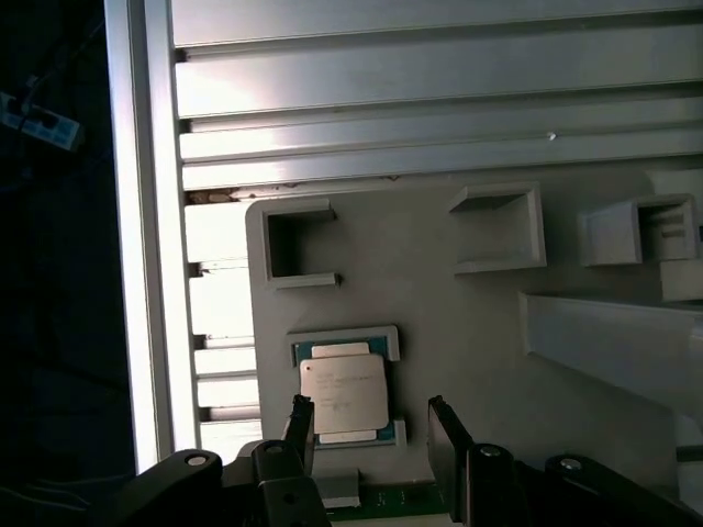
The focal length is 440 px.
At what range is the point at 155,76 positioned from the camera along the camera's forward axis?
240 millimetres

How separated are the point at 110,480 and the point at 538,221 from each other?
126.6 centimetres

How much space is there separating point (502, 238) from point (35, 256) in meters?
1.22

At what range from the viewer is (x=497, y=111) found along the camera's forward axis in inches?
9.34

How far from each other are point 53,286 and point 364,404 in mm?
1145

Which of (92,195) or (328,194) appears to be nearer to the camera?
(328,194)

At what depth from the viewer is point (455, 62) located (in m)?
0.24

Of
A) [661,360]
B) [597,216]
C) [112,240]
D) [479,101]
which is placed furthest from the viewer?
[112,240]

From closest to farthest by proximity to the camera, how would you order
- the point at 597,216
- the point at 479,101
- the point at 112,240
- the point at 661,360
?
1. the point at 661,360
2. the point at 597,216
3. the point at 479,101
4. the point at 112,240

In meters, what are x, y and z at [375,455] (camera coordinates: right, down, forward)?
(0.014, 0.097, 0.230)

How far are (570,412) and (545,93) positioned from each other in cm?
17.3

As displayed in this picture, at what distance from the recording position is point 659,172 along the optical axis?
235mm

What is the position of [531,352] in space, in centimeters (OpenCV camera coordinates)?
(9.6, 4.3, 22.8)

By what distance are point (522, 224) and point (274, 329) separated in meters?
0.14

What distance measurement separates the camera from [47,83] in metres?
1.09

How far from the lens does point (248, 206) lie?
234 mm

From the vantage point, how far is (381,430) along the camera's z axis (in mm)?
218

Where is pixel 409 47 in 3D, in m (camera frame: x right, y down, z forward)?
(0.033, -0.123, 0.238)

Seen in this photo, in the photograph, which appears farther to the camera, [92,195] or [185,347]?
[92,195]

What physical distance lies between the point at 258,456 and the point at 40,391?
1.27m

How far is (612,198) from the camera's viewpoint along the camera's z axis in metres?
0.23

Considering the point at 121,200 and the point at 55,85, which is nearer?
the point at 121,200

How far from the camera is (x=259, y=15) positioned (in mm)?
240
